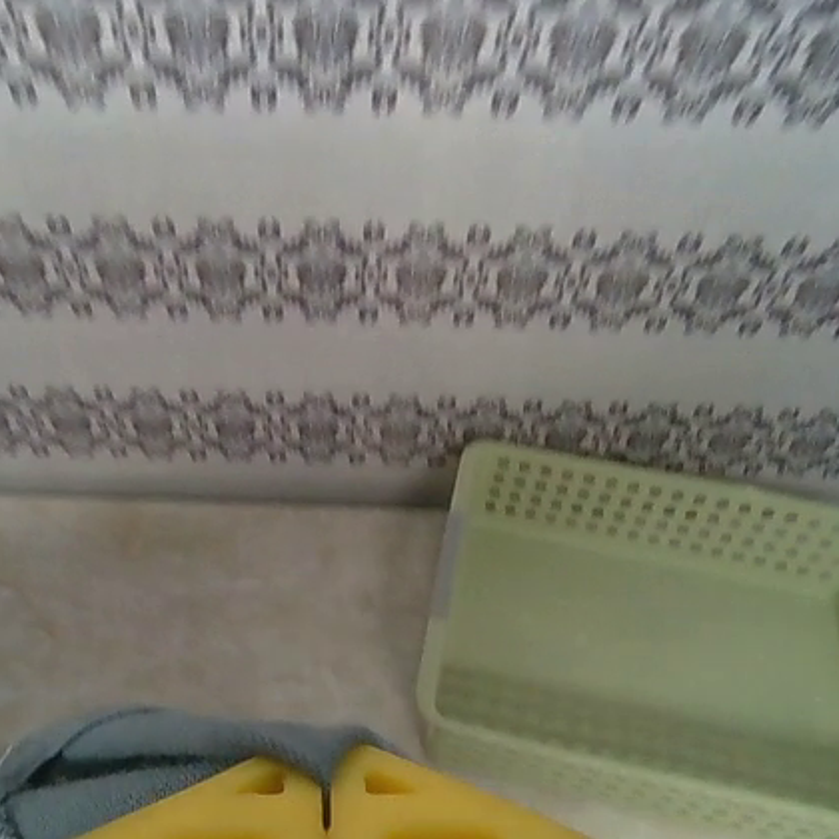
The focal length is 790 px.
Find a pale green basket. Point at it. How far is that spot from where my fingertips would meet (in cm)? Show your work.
Where the fingertips would meet: at (321, 784), depth ≈ 9.3 cm
Pale green basket: at (664, 644), depth ≈ 53.5 cm
Forward = object depth - fingertip depth = 53.5 - 9.3 = 44.2 cm
Right of the fingertips ≈ 23.7 cm
Down from the fingertips ≈ 7.2 cm
Total distance = √(forward² + right² + down²) = √(44.2² + 23.7² + 7.2²) = 50.7 cm
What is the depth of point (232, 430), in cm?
56.9
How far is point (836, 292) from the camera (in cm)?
46.2
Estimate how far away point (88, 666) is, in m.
0.525
